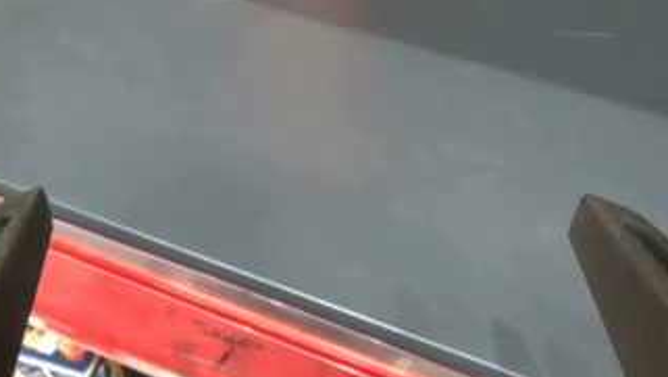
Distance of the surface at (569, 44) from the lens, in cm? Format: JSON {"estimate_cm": 37.0}
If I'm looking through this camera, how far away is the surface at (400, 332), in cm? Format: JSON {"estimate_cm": 24.9}
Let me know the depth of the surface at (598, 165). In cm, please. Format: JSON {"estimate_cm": 31.9}
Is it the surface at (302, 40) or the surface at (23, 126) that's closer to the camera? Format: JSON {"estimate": "surface at (23, 126)"}
